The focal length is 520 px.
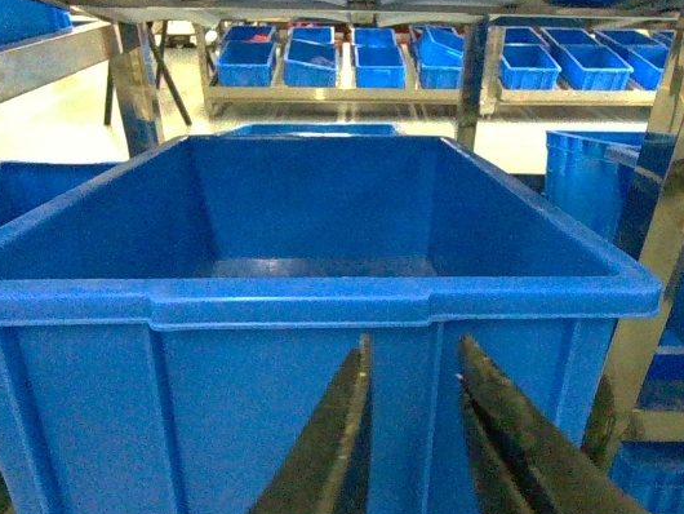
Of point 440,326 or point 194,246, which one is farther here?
point 194,246

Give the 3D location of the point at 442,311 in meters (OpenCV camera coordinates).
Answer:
(0.044, 0.024, 0.231)

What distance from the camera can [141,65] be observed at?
960mm

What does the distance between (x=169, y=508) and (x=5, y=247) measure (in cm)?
16.5

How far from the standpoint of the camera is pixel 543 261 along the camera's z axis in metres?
0.34

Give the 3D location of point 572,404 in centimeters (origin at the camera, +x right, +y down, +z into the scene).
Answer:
(12.0, 7.7, 26.7)

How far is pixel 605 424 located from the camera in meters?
0.42

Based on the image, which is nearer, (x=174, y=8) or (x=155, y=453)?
(x=155, y=453)

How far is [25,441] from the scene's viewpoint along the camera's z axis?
25.4 centimetres

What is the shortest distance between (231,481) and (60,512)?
0.302 ft

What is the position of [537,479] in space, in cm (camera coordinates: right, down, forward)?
(2.5, 2.9, 6.6)

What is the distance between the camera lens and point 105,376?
24.4 centimetres

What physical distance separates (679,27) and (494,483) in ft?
1.11

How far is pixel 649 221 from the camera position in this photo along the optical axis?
0.34 m

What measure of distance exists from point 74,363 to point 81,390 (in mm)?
15

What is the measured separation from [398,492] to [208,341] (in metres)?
0.14

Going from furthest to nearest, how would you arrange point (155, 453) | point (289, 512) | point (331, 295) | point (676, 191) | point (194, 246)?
point (194, 246)
point (676, 191)
point (155, 453)
point (331, 295)
point (289, 512)

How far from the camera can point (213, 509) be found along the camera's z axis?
281 mm

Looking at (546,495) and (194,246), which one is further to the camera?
(194,246)

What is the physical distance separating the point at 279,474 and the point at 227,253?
2.172 ft

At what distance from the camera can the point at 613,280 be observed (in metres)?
0.24

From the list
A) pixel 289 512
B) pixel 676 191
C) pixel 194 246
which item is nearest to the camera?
pixel 289 512

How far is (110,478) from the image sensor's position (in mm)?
271
